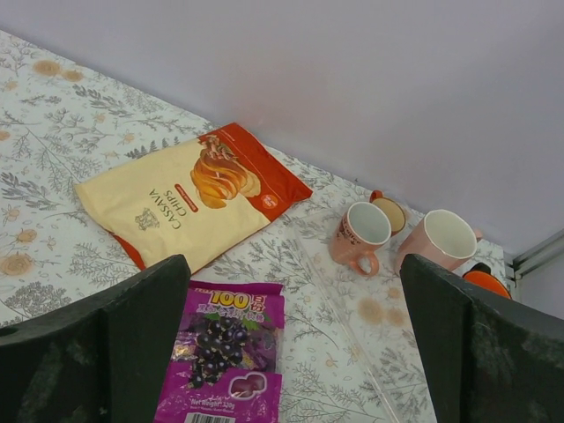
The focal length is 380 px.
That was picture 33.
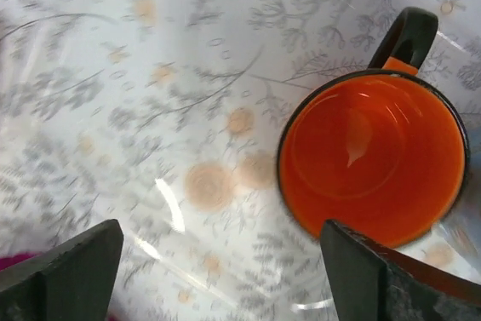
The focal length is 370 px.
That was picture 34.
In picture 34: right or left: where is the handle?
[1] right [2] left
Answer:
1
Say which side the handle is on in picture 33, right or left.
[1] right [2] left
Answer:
1
